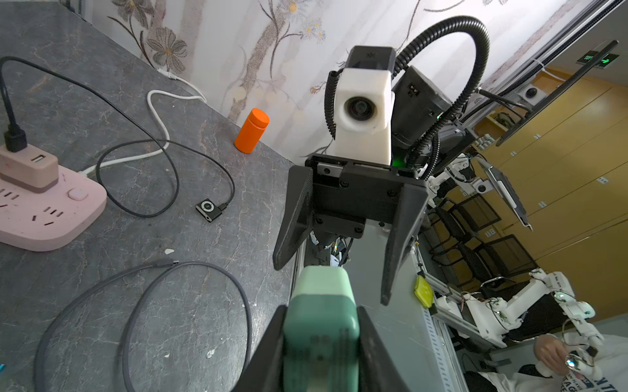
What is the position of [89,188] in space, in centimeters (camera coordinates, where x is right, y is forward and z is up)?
(-32.5, 30.9, 0.7)

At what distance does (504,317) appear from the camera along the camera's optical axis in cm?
83.1

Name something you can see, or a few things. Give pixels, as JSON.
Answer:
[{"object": "pink strip", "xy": [51, 218]}, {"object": "black cable", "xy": [177, 182]}, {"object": "beige charger", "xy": [28, 170]}]

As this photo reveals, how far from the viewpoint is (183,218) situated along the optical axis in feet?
1.322

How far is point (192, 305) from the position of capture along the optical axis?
329 mm

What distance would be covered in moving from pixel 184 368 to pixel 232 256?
0.168 meters

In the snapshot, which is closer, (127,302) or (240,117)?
(127,302)

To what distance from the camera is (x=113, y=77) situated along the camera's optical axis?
493 millimetres

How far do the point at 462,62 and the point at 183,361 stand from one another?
0.905m

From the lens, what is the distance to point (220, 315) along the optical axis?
0.346 meters

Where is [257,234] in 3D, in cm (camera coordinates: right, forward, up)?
(-13.6, 48.9, -8.5)

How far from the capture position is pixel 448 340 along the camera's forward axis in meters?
0.711

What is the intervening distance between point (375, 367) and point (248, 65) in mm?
763

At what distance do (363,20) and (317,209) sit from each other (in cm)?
60.5

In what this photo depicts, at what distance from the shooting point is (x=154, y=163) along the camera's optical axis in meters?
0.432

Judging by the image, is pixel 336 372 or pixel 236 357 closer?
pixel 336 372

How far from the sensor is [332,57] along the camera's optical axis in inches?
25.49

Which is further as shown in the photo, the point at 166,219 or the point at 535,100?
the point at 535,100
